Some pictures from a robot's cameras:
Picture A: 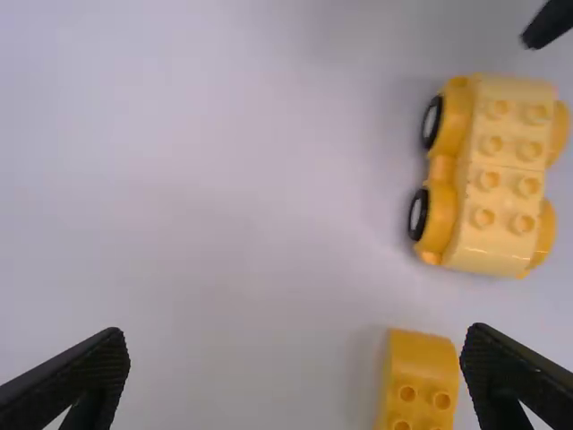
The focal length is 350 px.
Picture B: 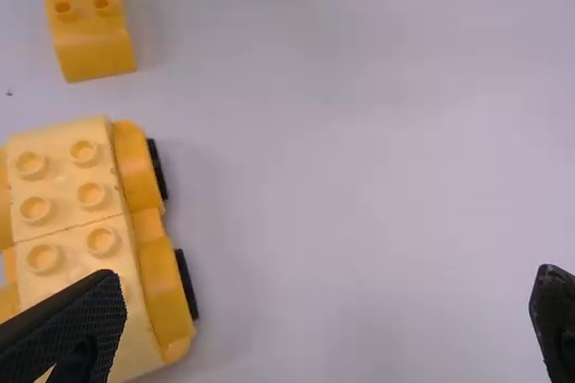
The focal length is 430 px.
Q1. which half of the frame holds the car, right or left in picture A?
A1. Right

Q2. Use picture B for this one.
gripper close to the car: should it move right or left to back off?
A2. Right

